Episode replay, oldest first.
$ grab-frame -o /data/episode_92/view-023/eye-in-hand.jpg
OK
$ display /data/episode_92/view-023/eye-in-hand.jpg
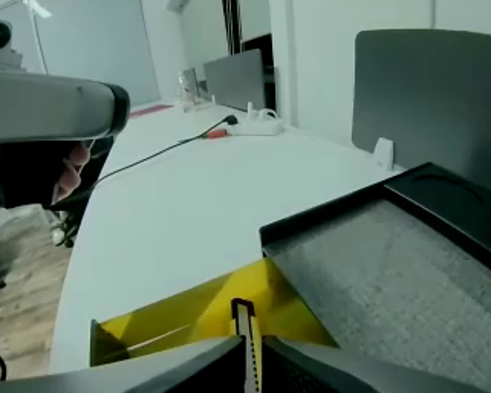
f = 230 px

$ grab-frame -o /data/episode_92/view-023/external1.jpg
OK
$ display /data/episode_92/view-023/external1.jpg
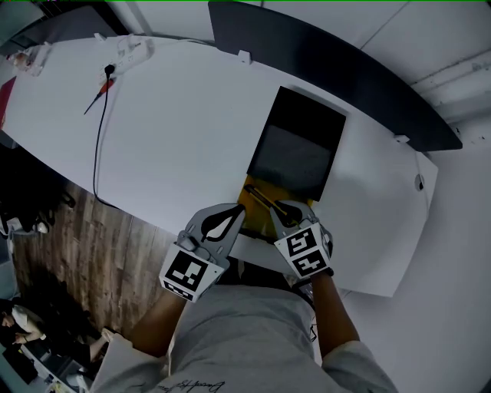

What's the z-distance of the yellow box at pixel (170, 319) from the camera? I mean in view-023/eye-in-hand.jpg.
7.0 inches
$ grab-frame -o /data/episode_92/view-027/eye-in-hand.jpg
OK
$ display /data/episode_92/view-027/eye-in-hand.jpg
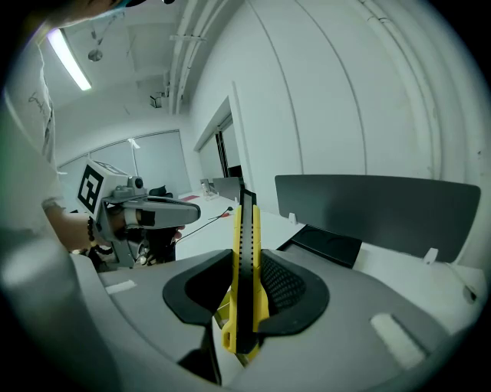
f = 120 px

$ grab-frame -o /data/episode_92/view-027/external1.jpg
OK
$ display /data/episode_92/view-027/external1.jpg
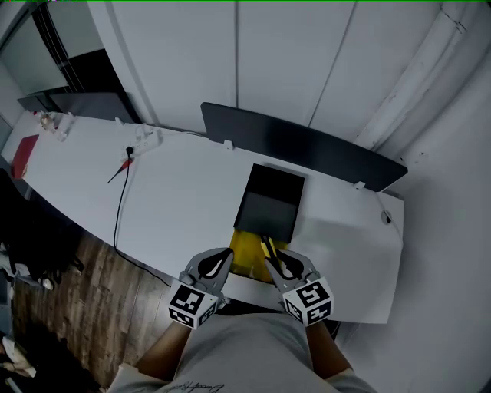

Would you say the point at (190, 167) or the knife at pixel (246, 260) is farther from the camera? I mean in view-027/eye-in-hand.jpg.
The point at (190, 167)
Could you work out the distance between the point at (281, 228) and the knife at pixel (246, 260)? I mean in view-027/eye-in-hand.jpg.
19.2 inches
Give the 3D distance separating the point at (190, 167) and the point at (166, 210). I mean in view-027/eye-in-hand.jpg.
117.2 inches
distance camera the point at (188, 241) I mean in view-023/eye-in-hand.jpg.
11.9 inches
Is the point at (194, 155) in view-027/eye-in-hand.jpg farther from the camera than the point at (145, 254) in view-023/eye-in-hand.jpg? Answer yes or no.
Yes
